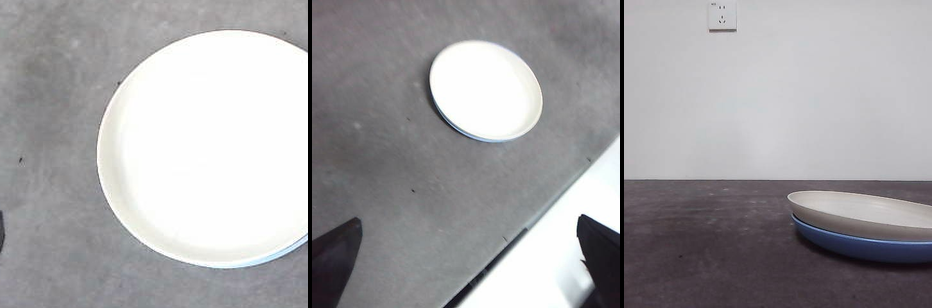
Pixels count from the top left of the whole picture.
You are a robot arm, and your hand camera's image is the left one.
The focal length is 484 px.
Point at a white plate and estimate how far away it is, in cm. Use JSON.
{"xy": [226, 149], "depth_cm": 40.9}
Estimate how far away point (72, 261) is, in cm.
41.1
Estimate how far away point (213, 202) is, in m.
0.389
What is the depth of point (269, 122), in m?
0.410
